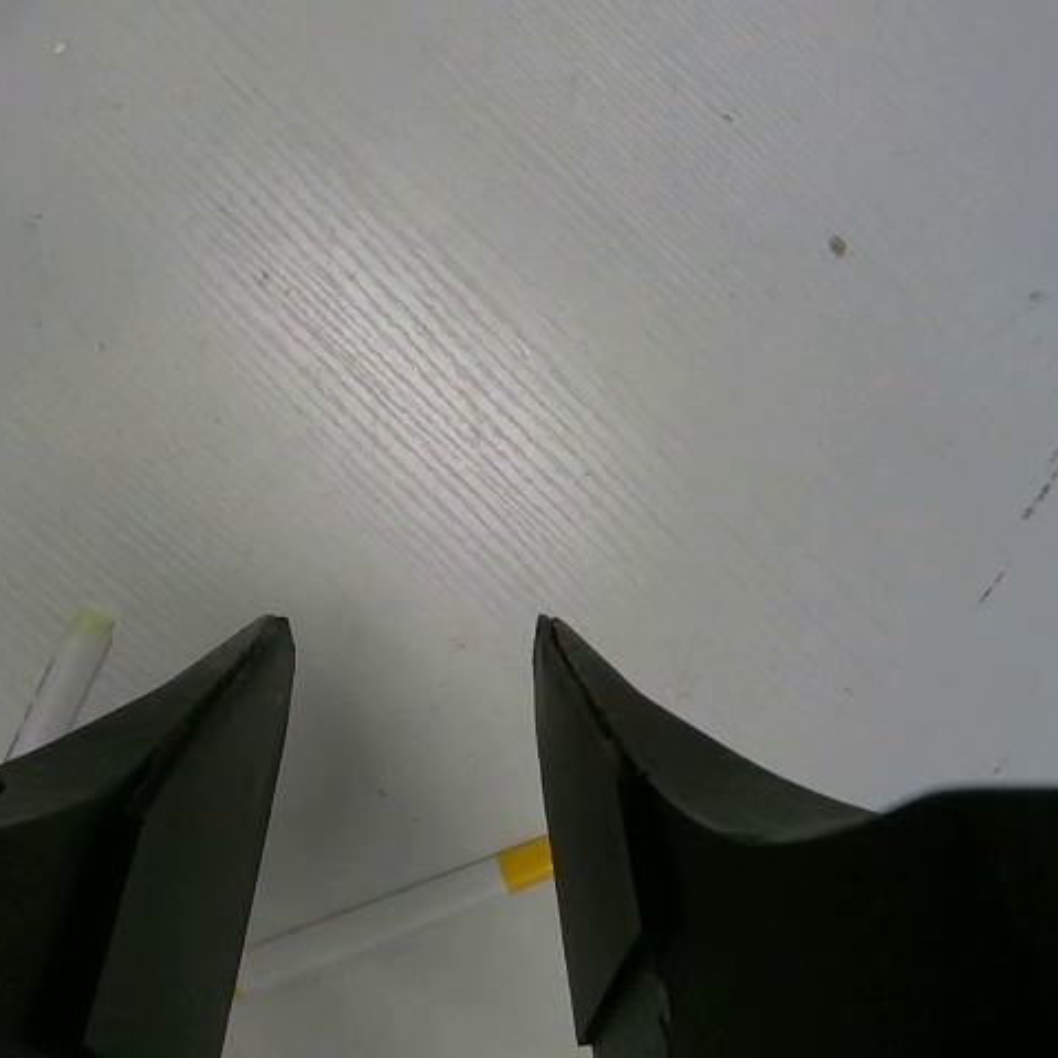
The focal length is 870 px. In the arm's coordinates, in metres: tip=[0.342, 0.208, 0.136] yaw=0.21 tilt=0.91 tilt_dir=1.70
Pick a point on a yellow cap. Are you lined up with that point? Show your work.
Yellow cap: at (523, 865)
Going straight down, the gripper lands at: (386, 601)
Error right in the picture ≈ 0.044 m
Error up in the picture ≈ -0.083 m
Picture right, in the arm's axes = (cos(yaw), sin(yaw)) = (cos(0.21), sin(0.21)) = (0.978, 0.208)
Picture up, in the arm's axes = (-sin(yaw), cos(yaw)) = (-0.208, 0.978)
Move = error right × picture right + error up × picture up = 0.044 × (0.978, 0.208) + (-0.083) × (-0.208, 0.978) = (0.060, -0.072) m
Target = tip + move = (0.342, 0.208) + (0.060, -0.072) = (0.402, 0.136) m
Length of the move = √(0.060² + (-0.072)²) = 0.094 m
Lined up (within 0.02 m)? 0.094 ≥ 0.02, so no
